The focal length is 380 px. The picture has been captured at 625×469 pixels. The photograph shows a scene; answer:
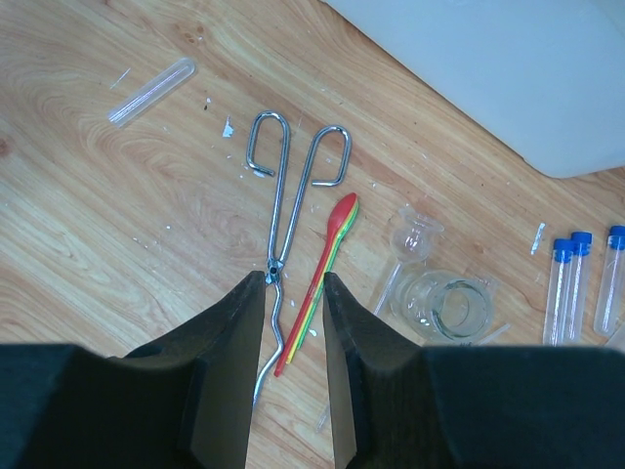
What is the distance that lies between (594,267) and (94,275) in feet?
1.245

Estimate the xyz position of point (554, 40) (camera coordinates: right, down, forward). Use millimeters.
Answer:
(119, -93, 183)

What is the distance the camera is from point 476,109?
0.907ft

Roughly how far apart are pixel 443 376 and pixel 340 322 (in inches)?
2.48

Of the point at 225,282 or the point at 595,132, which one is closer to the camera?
the point at 595,132

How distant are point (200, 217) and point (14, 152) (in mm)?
152

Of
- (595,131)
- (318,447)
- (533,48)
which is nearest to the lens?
(533,48)

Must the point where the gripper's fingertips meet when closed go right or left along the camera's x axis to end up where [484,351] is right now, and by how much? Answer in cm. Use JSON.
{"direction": "right", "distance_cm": 2.2}

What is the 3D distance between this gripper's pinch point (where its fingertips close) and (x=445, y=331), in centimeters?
10.4

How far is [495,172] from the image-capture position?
0.295 m

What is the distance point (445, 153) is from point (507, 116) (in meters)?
0.050

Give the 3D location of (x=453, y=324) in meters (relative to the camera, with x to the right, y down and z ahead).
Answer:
(0.079, 0.051, 0.207)

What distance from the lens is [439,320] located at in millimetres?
206

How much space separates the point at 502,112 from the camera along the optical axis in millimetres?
260

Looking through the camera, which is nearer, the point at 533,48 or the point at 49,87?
the point at 533,48

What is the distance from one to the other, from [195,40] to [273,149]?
0.355 feet

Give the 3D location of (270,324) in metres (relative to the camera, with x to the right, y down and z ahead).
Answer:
(-0.029, 0.069, 0.281)

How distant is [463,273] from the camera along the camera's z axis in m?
0.288

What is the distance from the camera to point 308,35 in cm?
30.0

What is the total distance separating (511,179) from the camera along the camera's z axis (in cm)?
29.5

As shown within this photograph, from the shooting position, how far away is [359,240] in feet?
0.944

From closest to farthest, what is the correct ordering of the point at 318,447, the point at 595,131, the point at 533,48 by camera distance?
the point at 533,48, the point at 595,131, the point at 318,447

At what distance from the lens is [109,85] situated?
0.961ft

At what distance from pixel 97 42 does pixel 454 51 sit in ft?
0.877

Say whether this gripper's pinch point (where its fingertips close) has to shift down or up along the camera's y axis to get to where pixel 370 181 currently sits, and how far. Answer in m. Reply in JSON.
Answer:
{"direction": "up", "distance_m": 0.058}

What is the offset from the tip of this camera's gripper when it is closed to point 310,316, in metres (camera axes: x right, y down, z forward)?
(0.007, 0.042, 0.131)

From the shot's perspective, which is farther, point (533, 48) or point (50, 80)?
point (50, 80)
